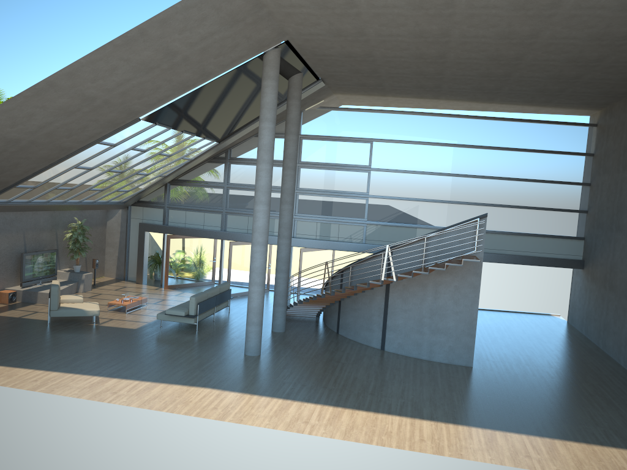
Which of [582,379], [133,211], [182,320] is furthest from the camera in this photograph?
[133,211]

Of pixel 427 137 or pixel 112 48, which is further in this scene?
pixel 427 137

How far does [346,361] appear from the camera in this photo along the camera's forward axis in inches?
492

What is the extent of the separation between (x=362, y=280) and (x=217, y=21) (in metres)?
7.31

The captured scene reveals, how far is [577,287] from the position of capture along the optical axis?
18259 mm

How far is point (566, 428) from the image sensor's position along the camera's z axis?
9.54 metres

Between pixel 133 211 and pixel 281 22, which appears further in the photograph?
pixel 133 211

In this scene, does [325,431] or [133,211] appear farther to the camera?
[133,211]

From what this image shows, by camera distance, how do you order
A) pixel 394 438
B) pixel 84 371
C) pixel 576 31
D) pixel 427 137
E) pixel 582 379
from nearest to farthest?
pixel 394 438, pixel 576 31, pixel 84 371, pixel 582 379, pixel 427 137

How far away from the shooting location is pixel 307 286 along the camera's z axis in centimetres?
1857

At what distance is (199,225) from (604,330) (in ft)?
43.8

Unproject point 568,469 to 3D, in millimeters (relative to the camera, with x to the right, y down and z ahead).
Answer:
(3767, 3469, 8021)

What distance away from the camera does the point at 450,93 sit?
16480mm

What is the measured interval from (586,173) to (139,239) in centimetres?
1571

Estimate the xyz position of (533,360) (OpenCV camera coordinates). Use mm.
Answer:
(5567, 3175, 13770)

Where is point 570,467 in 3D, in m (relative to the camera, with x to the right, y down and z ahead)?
(3.84, 3.47, 8.10)

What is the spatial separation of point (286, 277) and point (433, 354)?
14.2ft

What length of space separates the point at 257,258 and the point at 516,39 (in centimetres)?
704

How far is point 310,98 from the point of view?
17.2 m

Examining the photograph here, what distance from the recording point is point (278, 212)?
18.7 metres

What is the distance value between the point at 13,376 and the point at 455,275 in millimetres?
9464

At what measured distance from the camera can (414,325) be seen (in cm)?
1317

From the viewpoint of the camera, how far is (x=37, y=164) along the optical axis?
12.7 metres
